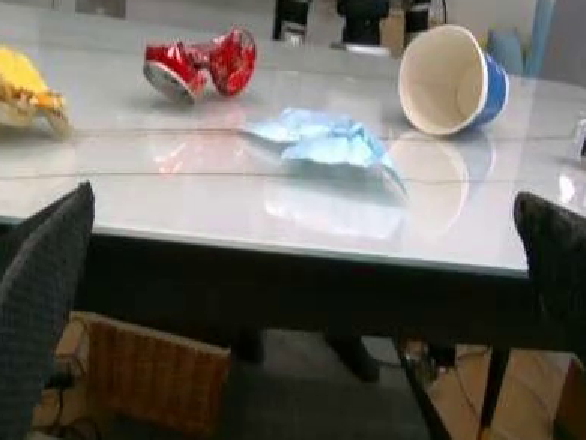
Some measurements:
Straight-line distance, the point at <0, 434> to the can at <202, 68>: 15 inches.
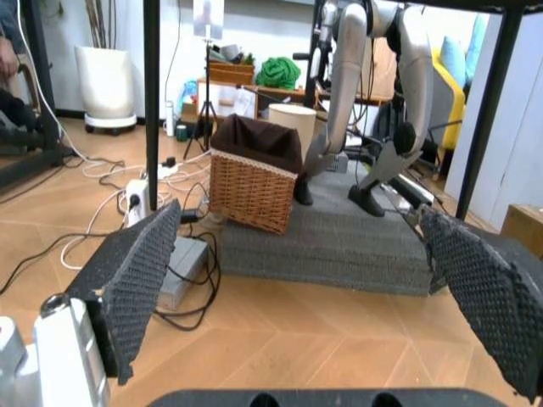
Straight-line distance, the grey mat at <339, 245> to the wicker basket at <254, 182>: 14 inches.
